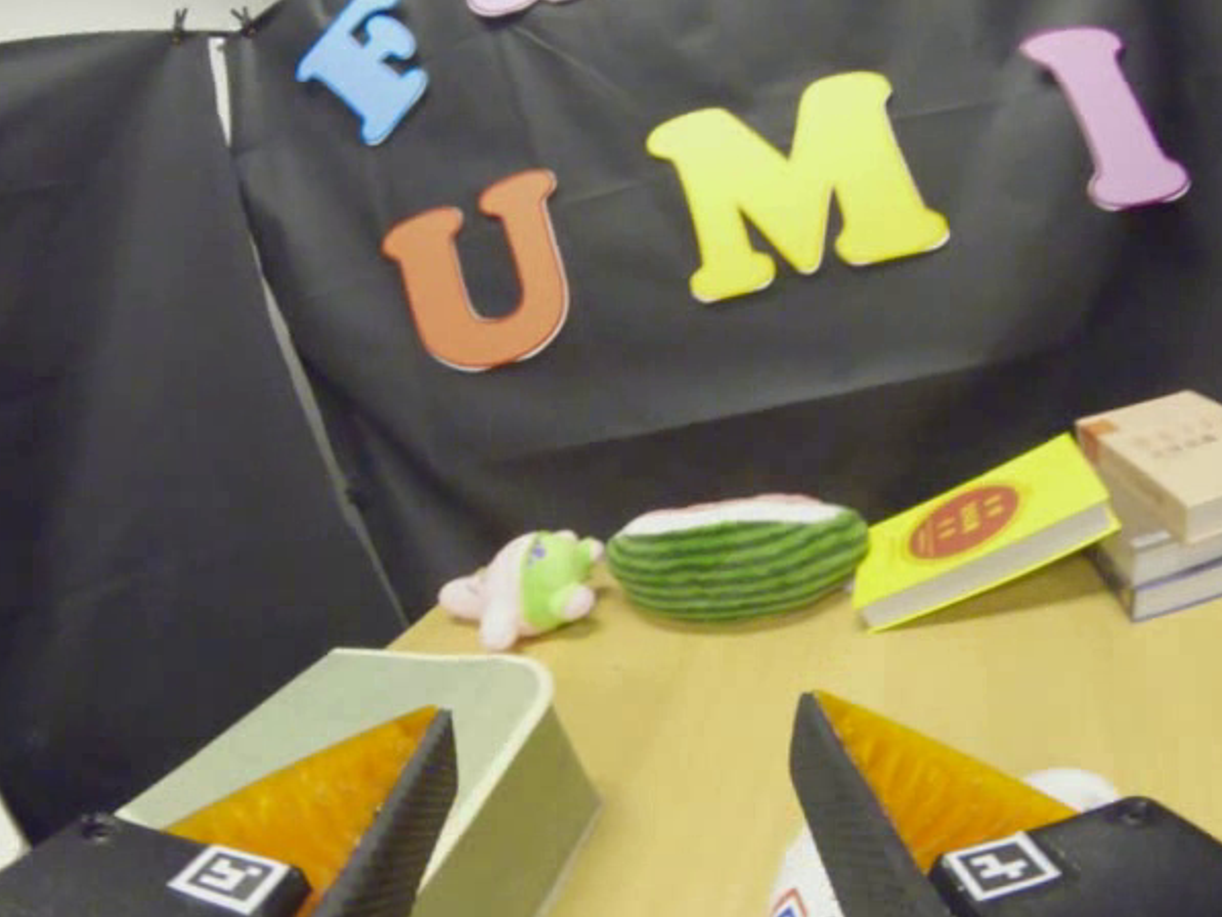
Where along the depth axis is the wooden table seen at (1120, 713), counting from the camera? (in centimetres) 35.0 centimetres, roughly.
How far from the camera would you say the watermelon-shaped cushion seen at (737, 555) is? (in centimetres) Close to 66.0 centimetres.
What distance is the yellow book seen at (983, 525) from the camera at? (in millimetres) 593 millimetres.
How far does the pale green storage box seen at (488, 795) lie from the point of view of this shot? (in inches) Depth: 13.1 inches.
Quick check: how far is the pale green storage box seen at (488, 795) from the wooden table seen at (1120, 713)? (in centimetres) About 47.7 centimetres.
